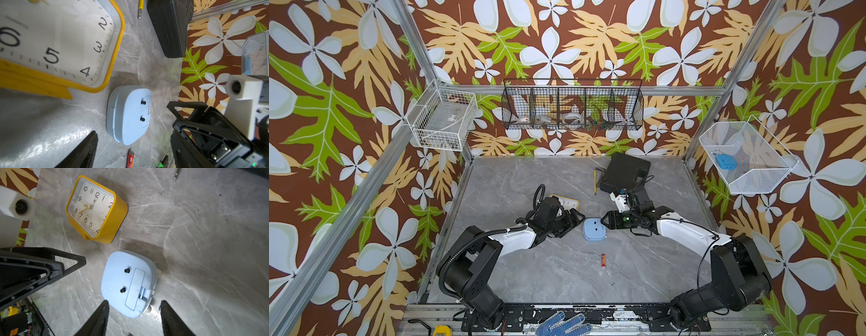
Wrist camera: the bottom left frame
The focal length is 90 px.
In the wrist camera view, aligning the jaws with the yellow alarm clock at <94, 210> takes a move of 8.9 cm to the left and 7.1 cm up.
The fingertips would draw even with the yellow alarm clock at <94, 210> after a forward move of 16.3 cm.
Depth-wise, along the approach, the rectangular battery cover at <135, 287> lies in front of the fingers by 4.3 cm.
